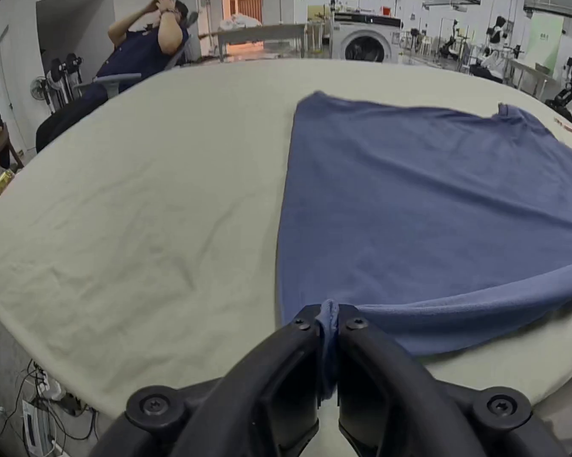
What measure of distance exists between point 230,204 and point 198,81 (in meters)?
0.68

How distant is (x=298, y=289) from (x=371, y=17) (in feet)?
7.24

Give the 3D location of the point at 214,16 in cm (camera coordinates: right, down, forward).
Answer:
(-229.2, -564.1, 472.0)

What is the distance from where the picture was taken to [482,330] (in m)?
0.10

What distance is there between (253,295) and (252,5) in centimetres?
750.0

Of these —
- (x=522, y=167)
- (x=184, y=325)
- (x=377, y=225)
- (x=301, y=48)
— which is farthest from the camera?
(x=301, y=48)

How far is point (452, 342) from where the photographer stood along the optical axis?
0.10m

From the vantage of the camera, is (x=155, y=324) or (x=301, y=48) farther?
(x=301, y=48)

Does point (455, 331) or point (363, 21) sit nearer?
point (455, 331)

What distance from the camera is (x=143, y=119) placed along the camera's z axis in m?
0.46

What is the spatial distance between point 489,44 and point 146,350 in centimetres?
575.3

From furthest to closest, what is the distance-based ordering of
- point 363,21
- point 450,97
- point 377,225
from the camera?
point 363,21, point 450,97, point 377,225

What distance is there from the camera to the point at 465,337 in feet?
0.34

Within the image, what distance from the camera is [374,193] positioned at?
0.24 metres

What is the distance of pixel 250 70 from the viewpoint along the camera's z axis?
2.395 ft

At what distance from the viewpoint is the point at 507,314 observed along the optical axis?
9.7 cm

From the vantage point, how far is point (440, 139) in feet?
1.02

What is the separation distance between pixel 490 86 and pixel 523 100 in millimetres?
165

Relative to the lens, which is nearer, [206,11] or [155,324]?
[155,324]

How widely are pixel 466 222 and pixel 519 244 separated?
68 mm

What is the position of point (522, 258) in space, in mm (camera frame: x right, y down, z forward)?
(227, 38, 156)

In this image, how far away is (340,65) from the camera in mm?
738

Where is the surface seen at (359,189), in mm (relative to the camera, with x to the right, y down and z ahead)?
(78, -41, 245)
